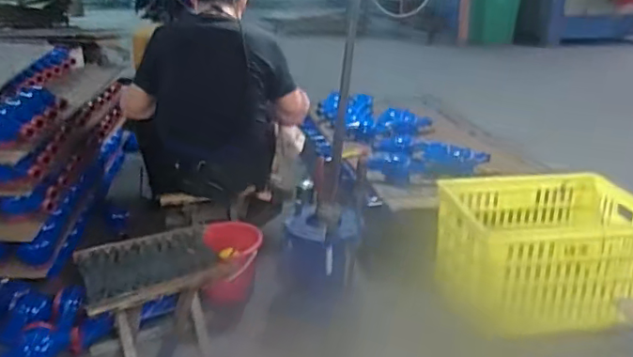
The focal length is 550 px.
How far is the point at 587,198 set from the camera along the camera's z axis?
1599 mm

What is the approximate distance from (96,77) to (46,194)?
2.506ft

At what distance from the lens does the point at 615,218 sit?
4.962 feet

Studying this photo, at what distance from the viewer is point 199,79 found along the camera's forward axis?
1.55 m

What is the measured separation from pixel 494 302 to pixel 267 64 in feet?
2.85

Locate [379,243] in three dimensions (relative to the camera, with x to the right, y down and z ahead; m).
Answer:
(0.189, 0.193, 1.660)

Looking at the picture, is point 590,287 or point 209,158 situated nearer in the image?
point 590,287

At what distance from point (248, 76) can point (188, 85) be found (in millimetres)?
175

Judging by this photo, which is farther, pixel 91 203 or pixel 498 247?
pixel 91 203

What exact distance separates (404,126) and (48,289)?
1.37m

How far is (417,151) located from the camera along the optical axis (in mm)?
1842

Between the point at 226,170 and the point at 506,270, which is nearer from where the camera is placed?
the point at 506,270

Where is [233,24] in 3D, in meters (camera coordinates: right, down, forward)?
(-0.229, -0.425, 1.515)

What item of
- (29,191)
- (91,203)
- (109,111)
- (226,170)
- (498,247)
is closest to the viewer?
(498,247)

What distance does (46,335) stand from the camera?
127.1 centimetres

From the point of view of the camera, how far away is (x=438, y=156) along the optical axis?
1812 millimetres

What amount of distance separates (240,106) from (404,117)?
868mm

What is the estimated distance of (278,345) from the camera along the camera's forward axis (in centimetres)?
142.5

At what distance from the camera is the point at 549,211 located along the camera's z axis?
5.304 feet

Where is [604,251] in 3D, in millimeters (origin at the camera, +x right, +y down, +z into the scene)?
(682, 171, 1317)

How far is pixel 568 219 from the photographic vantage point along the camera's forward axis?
162.8cm

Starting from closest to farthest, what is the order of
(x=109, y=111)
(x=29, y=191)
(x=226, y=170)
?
(x=29, y=191) < (x=226, y=170) < (x=109, y=111)

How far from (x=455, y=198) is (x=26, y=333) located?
107.5 cm
